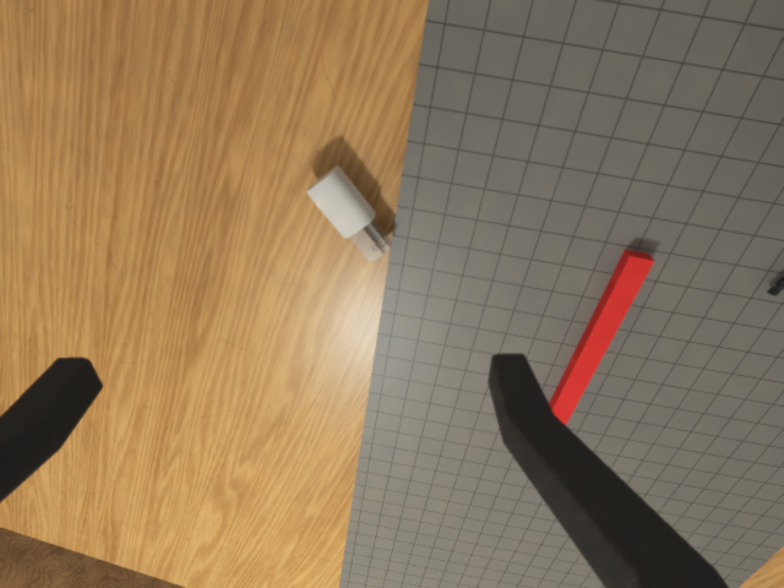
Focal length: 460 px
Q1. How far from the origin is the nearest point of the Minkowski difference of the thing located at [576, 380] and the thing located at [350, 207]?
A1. 0.097 metres

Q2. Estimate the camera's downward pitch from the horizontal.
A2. 58 degrees

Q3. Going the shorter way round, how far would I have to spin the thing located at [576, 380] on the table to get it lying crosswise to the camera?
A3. 80 degrees

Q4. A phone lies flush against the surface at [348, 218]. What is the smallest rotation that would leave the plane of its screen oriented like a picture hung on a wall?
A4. 90 degrees

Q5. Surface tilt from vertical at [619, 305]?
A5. 90 degrees

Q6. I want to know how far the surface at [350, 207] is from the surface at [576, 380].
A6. 0.138 metres

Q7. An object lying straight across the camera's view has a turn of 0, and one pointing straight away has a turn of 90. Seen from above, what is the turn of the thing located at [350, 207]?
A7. 53 degrees

